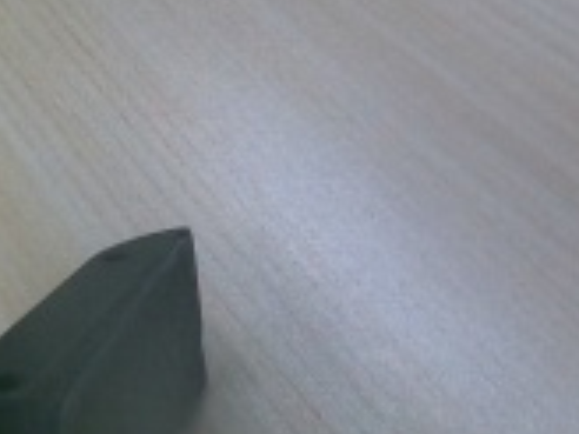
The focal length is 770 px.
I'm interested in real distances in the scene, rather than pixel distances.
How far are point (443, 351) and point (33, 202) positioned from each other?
6.7 centimetres

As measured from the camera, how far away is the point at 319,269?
0.11 metres

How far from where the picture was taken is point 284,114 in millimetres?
127

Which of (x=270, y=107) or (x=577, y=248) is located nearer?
(x=577, y=248)

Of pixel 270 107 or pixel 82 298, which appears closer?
pixel 82 298

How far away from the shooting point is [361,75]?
0.421ft

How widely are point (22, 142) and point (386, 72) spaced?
0.195ft

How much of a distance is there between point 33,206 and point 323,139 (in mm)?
45

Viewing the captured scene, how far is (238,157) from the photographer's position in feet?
0.41

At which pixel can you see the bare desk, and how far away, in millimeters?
[481,68], 125 millimeters

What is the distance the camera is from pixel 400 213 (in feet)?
0.38

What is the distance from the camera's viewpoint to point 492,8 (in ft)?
0.43

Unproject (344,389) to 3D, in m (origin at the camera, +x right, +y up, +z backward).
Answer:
(0.008, -0.023, -0.102)

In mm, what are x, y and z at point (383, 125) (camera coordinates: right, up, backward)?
(15, 15, -123)

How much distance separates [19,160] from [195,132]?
0.091 feet

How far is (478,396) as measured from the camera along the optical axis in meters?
0.10

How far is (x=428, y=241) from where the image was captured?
111mm

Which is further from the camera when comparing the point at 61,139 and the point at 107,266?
the point at 61,139
